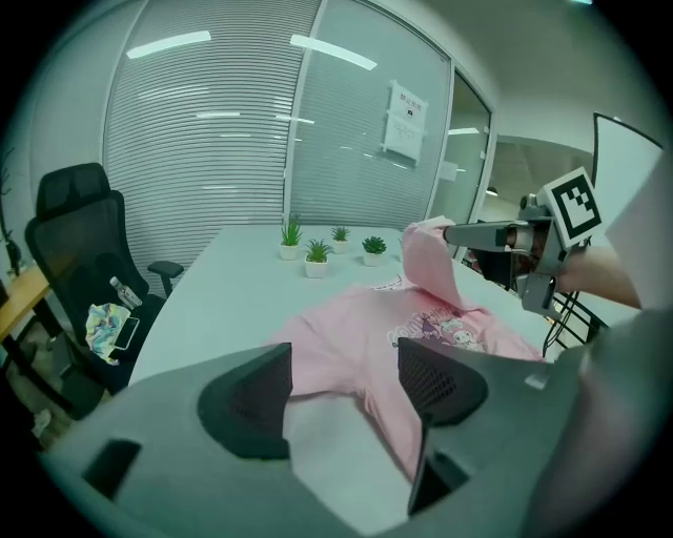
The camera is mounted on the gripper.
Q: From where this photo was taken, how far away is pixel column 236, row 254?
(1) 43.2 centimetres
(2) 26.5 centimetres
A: (1) 43.2 centimetres
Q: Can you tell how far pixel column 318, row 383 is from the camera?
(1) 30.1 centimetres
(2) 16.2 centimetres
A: (2) 16.2 centimetres
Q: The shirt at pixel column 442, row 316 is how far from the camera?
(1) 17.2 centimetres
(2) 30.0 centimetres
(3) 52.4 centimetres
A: (2) 30.0 centimetres
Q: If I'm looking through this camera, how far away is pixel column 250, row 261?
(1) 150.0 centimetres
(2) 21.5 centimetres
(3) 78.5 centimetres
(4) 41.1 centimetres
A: (4) 41.1 centimetres
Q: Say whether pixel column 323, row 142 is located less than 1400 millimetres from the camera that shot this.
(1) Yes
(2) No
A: (1) Yes
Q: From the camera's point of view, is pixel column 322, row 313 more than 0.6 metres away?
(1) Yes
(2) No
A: (2) No
